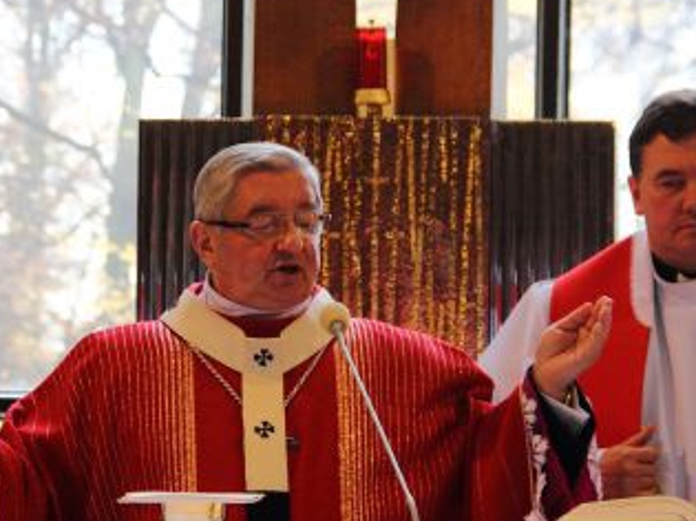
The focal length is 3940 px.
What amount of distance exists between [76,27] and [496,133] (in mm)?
3325

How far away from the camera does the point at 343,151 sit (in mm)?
10623

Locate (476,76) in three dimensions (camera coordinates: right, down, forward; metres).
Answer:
(0.35, -0.51, 10.87)

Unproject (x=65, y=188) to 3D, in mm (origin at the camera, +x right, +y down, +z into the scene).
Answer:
(-985, -250, 13713)

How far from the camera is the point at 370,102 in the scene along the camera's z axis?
10.8m

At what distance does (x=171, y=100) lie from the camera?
13608mm

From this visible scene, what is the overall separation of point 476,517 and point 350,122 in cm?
246

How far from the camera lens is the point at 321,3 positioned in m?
11.0

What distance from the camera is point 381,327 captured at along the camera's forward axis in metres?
9.12

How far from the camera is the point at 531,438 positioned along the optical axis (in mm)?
8062

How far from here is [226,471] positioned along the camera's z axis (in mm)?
8729

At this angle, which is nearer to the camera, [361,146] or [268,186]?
[268,186]

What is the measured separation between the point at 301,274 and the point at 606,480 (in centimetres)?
81

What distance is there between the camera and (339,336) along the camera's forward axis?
729 cm

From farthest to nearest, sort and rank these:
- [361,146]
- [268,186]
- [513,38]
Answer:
1. [513,38]
2. [361,146]
3. [268,186]

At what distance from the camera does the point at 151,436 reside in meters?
8.75

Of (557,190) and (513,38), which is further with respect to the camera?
(513,38)

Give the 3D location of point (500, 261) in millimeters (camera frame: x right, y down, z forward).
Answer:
(415, 3, 10750)

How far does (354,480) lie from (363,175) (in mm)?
2037

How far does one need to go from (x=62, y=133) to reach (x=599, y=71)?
1889mm

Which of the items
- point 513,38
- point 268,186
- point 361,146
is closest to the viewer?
point 268,186

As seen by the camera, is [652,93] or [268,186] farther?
[652,93]

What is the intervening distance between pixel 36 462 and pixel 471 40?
2.83 metres
